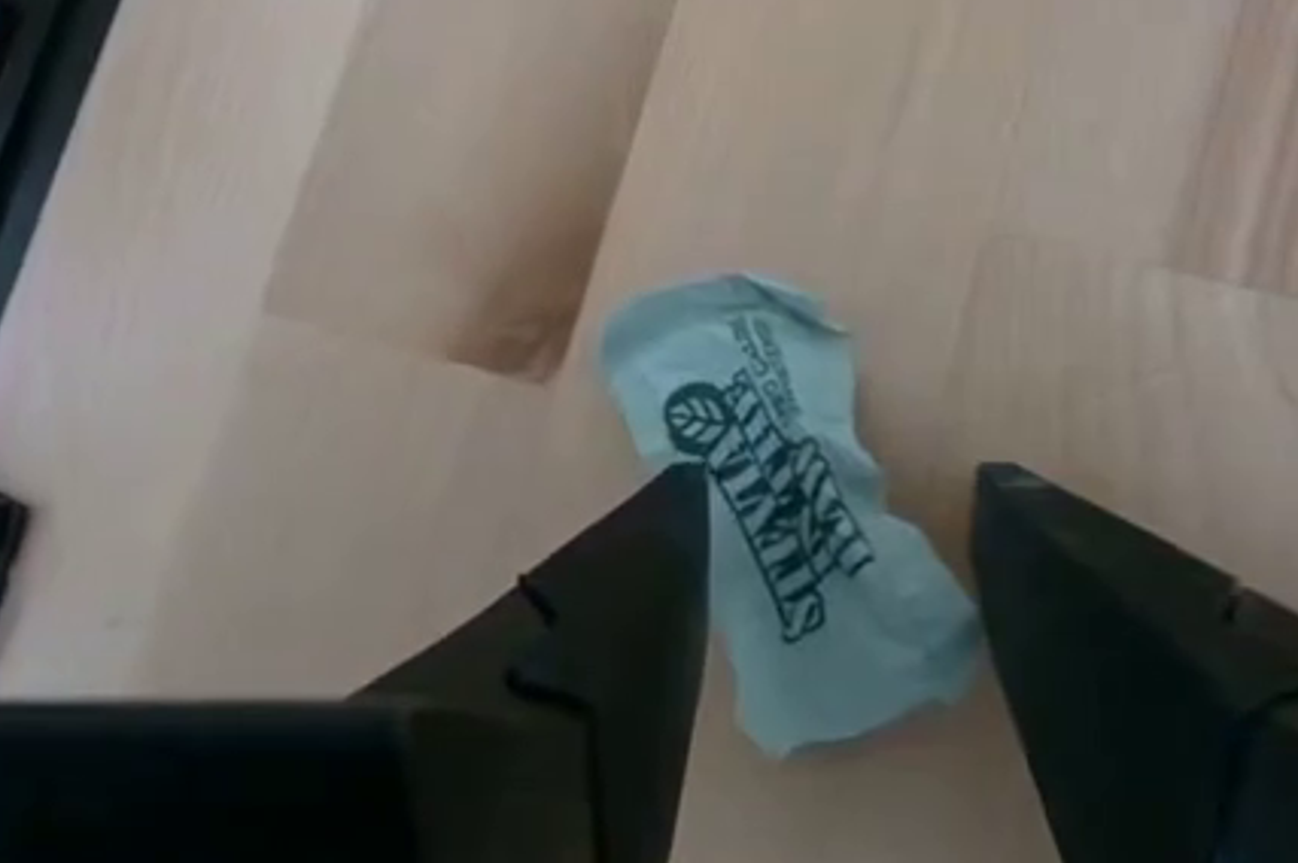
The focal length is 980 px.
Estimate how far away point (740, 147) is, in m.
0.127
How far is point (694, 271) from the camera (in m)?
0.126
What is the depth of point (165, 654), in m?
0.135
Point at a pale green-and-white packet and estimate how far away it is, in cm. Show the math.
Position in the image: (785, 527)
Edges: (705, 280), (881, 723)
Span in pixels = sqrt((881 - 705)**2 + (723 - 280)**2) = 477 px
True span ~ 5.6 cm
Depth = focal length * true span / span in pixels = 980 * 5.6 / 477 = 11.5 cm
